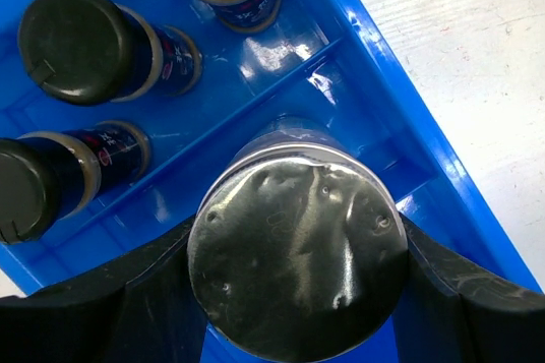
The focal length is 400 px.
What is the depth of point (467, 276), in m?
0.084
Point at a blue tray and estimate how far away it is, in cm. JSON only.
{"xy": [322, 67], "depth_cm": 24.3}
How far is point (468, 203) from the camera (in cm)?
18.0
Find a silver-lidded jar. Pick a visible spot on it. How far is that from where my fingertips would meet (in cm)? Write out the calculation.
Where the fingertips would meet: at (302, 218), depth ≈ 14.9 cm
Silver-lidded jar: at (298, 246), depth ≈ 10.4 cm
Ahead = object depth − fingertip depth = 10.4 − 14.9 = -4.5 cm
Right of the fingertips ≈ 0.1 cm
Down from the fingertips ≈ 0.2 cm
Straight-line distance = √(ahead² + right² + down²) = √((-4.5)² + 0.1² + 0.2²) = 4.5 cm
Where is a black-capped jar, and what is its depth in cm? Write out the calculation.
Location: (91, 50)
Opposite edges: (85, 105), (127, 9)
Size in the image = √((127 − 85)² + (105 − 9)²) = 105 px
Real size ≈ 3.8 cm
Distance = focal length × real size / size in the image = 400 × 3.8 / 105 = 14.5 cm
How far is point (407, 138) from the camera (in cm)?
20.1
